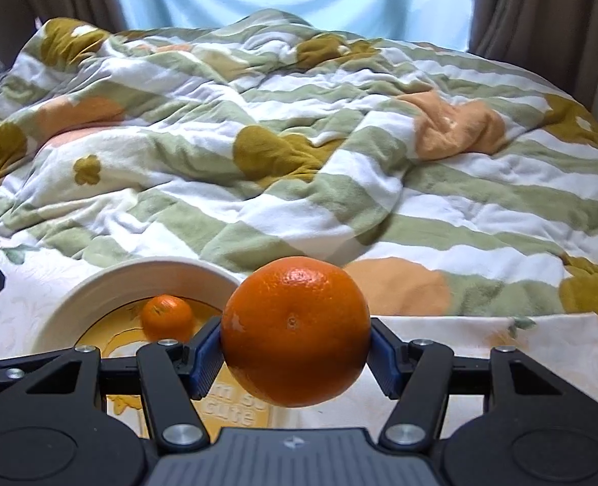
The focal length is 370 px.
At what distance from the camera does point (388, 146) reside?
0.581 m

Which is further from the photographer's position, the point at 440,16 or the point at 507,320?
the point at 440,16

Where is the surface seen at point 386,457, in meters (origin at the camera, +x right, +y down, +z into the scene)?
(0.014, 0.034, 0.052)

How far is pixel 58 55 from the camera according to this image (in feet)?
2.549

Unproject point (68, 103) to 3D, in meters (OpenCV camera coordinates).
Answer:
(-0.523, -0.315, 0.704)

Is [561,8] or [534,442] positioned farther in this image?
[561,8]

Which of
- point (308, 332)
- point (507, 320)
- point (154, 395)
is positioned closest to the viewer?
point (154, 395)

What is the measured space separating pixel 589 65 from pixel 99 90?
1323mm

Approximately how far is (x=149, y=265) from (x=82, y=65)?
80.2 cm

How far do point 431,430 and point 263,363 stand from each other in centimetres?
6.2

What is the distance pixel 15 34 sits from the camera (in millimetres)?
1005

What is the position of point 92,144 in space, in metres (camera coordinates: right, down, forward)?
(-0.401, -0.190, 0.643)

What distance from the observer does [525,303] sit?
385 mm

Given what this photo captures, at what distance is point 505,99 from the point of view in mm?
690

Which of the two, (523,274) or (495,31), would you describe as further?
(495,31)

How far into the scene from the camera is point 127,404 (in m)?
0.217

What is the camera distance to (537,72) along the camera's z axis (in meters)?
0.939

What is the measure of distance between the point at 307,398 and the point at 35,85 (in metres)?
1.103

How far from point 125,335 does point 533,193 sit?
0.632 meters

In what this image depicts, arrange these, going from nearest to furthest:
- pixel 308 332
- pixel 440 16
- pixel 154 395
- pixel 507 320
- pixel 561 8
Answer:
pixel 154 395 → pixel 308 332 → pixel 507 320 → pixel 561 8 → pixel 440 16

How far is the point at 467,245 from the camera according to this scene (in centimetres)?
48.8

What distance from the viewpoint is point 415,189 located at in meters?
0.603

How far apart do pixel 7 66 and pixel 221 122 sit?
1137 millimetres
